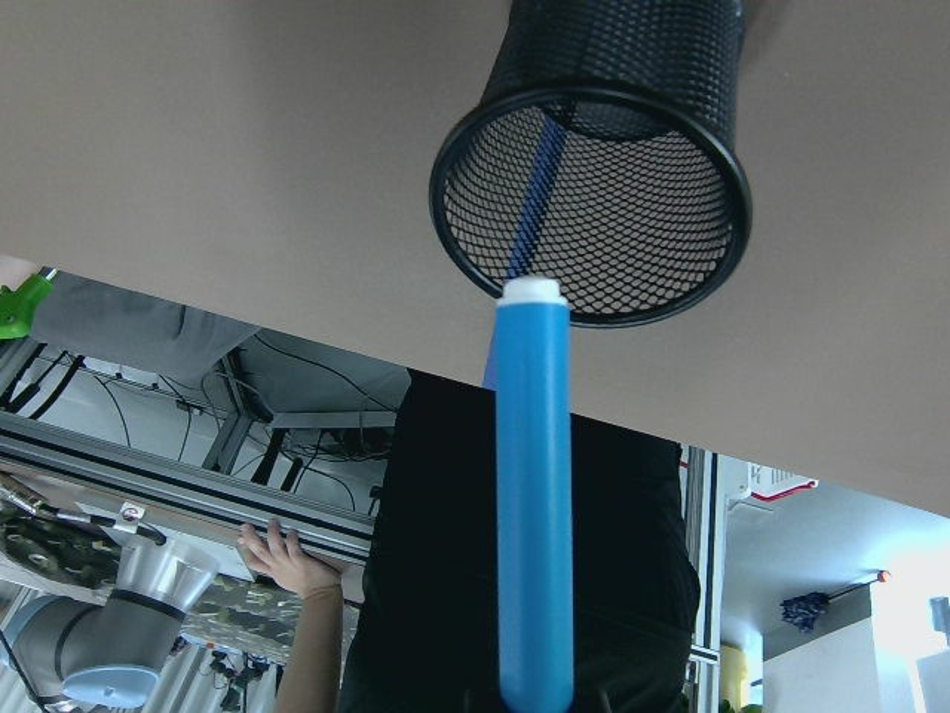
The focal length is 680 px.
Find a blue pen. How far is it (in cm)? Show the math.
Position in the image: (535, 504)
Opposite edges: (498, 495), (570, 494)
Span in pixels = √((570 − 498)² + (495 − 494)²) = 72 px
Physical span ≈ 1.3 cm
Depth = focal length × physical span ÷ span in pixels = 680 × 1.3 ÷ 72 = 12.3 cm
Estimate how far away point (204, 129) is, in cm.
34.1
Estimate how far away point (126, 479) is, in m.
1.01
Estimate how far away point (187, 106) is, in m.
0.33
